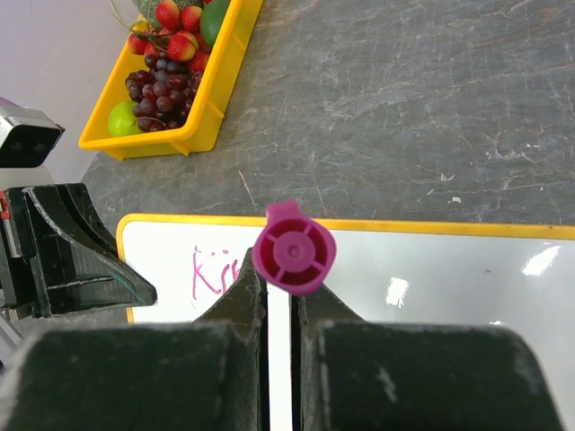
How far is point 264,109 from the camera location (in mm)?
473

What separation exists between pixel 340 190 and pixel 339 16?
271mm

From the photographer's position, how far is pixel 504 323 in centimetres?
16.3

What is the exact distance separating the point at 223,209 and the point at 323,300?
355mm

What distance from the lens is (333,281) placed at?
196 millimetres

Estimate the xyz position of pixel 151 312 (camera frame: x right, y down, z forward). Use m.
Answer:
(-0.101, 0.073, 0.262)

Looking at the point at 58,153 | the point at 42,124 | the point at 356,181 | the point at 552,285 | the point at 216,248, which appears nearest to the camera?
the point at 552,285

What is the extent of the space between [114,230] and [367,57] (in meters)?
0.42

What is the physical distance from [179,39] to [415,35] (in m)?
0.33

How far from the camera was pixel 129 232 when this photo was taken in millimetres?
258

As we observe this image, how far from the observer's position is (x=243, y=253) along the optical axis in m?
0.22

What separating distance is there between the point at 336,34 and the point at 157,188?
329 mm

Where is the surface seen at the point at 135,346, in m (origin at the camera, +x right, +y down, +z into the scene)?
(-0.015, 0.013, 0.034)

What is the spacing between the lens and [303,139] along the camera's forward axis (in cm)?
42.0

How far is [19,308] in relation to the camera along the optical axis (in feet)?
0.81

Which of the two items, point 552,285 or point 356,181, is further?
point 356,181

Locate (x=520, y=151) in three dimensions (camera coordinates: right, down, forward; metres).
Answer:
(0.203, -0.056, 0.301)

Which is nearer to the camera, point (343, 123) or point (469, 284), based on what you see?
point (469, 284)

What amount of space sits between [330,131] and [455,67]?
0.14 m

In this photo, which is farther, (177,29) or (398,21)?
(177,29)

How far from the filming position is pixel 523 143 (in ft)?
0.99

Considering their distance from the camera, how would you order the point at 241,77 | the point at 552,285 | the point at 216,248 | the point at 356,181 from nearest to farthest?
the point at 552,285, the point at 216,248, the point at 356,181, the point at 241,77

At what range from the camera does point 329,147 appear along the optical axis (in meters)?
0.40
